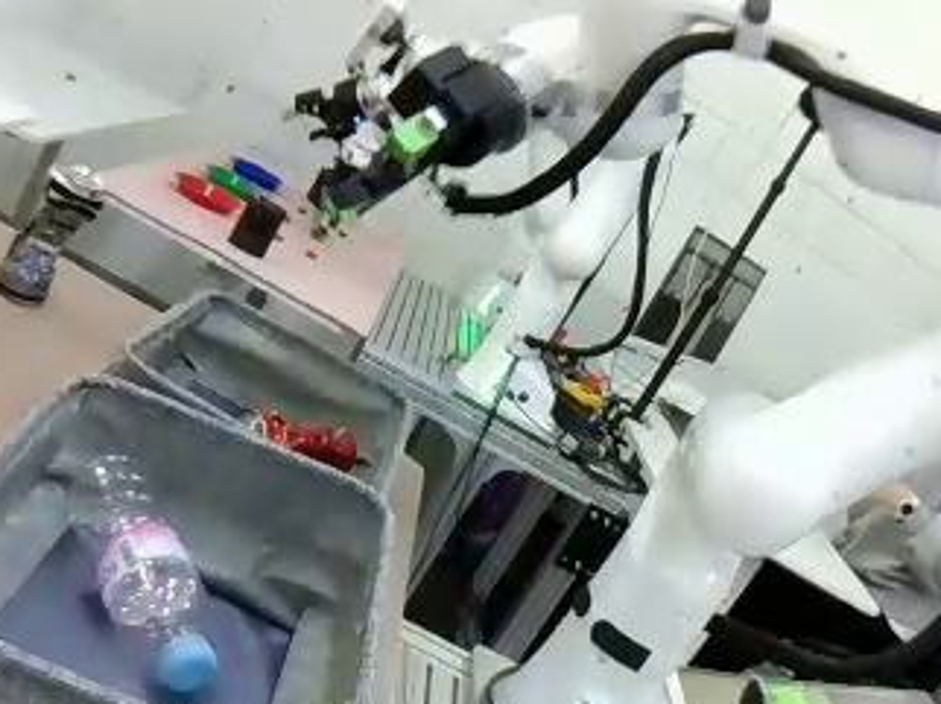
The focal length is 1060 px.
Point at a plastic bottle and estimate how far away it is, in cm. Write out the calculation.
Location: (147, 574)
Opposite edges: (102, 600), (188, 557)
Apparent size = sqrt((188 - 102)^2 + (600 - 557)^2) = 96 px
True size ≈ 5.6 cm
Distance = focal length * true size / apparent size = 1060 * 5.6 / 96 = 61.8 cm
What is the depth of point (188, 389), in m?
0.924
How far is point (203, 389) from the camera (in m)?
0.947
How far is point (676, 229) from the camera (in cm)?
342.4
